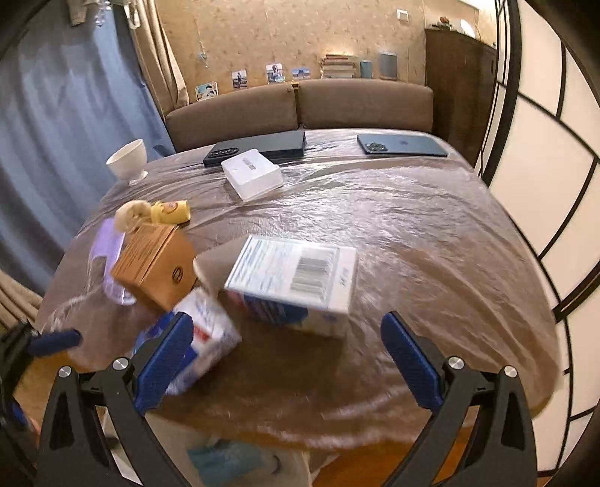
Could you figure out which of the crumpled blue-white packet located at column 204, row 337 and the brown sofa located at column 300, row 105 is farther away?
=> The more distant is the brown sofa.
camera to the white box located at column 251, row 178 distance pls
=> It's roughly 26.1 cm from the lens.
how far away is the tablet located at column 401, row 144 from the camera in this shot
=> It's 32.2 cm away.
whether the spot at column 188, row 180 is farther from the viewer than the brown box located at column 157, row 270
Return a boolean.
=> true
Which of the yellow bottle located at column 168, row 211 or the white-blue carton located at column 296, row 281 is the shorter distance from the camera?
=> It looks like the white-blue carton is nearer.
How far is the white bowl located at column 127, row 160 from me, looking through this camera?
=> 33.4 cm, roughly.
